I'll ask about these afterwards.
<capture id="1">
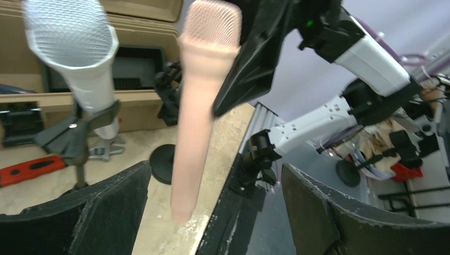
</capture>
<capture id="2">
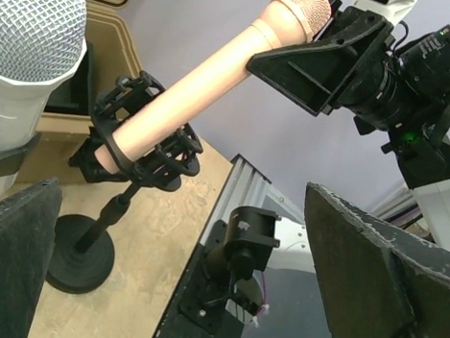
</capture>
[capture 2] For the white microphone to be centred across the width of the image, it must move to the right.
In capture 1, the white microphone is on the left.
